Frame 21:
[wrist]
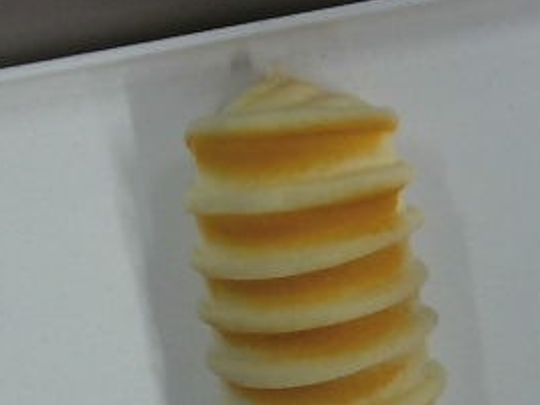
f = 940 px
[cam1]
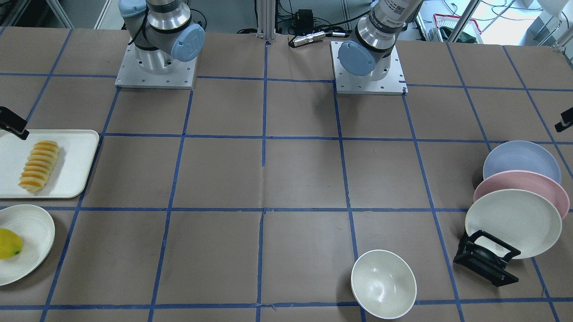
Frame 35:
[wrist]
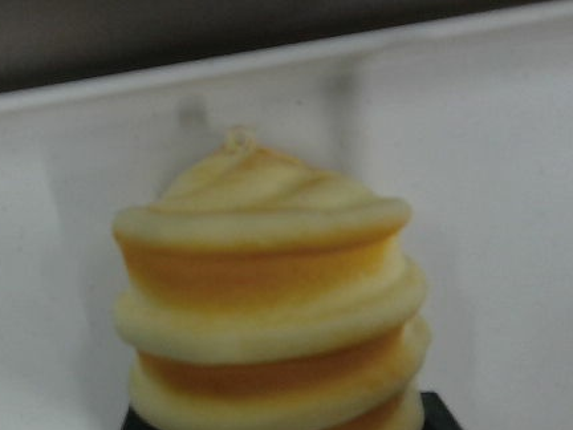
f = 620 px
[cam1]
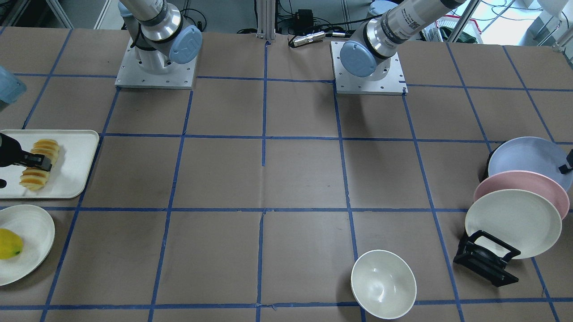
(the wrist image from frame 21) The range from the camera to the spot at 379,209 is 25.0 cm.
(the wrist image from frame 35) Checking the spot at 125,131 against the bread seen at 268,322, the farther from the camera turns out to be the spot at 125,131.
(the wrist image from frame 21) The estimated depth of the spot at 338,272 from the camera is 24.9 cm.
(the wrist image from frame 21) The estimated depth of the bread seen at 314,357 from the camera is 25.3 cm.
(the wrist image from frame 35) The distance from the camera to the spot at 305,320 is 10.7 cm.
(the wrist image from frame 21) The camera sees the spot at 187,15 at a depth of 27.1 cm.
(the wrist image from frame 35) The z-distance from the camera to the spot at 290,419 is 11.1 cm.
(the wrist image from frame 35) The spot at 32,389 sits 15.3 cm from the camera.
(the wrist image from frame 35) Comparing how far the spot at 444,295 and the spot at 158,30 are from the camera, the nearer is the spot at 158,30.
